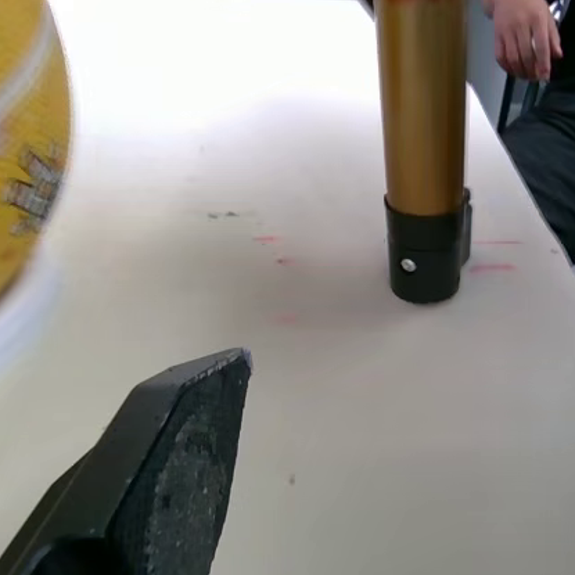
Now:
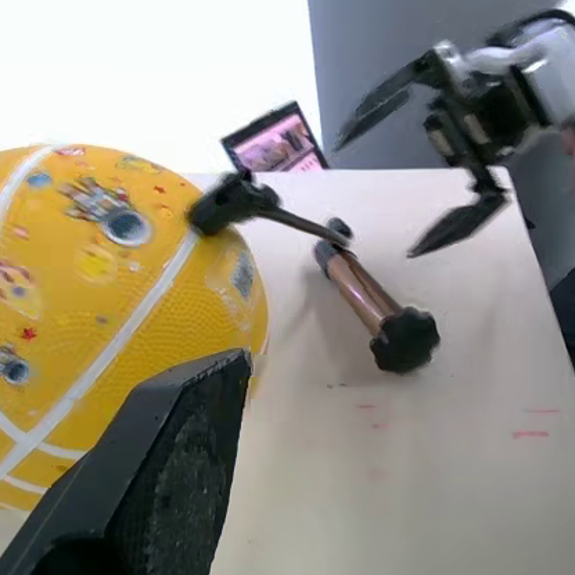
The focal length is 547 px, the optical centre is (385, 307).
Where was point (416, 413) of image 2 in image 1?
[334, 247]
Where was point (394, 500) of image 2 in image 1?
[310, 348]
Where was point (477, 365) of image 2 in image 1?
hidden
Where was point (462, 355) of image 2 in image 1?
hidden
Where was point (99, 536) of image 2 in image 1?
on the gripper
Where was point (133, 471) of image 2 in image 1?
on the gripper
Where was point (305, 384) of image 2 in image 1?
[182, 219]
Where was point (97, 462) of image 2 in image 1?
on the gripper
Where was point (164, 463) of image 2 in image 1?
on the gripper
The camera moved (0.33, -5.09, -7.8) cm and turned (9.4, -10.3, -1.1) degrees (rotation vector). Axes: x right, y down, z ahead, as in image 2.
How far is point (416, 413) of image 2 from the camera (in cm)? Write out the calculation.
Same point in image 1: (334, 247)
Lens distortion: small
Corrected for the turn = (334, 247) rotated by (-9.4, 10.3, 1.1) degrees = (433, 337)
Shift in y = 337 − 413 = -76 px
Pixels from centre = 337 − 307 = 30 px
Depth = (focal length × move down − pixels from centre × move ahead) ÷ shift = (547 × (-5.09) − 30 × (-7.8)) ÷ (-76) = (-2784.23 − (-234)) ÷ (-76) = -2550.23 ÷ (-76) = 33.6 cm
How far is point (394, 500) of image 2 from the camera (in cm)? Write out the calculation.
Same point in image 1: (310, 348)
Lens distortion: small
Corrected for the turn = (310, 348) rotated by (-9.4, 10.3, 1.1) degrees = (407, 439)
Shift in y = 439 − 500 = -61 px
Pixels from centre = 439 − 307 = 132 px
Depth = (focal length × move down − pixels from centre × move ahead) ÷ shift = (547 × (-5.09) − 132 × (-7.8)) ÷ (-61) = (-2784.23 − (-1029.6)) ÷ (-61) = -1754.63 ÷ (-61) = 28.8 cm
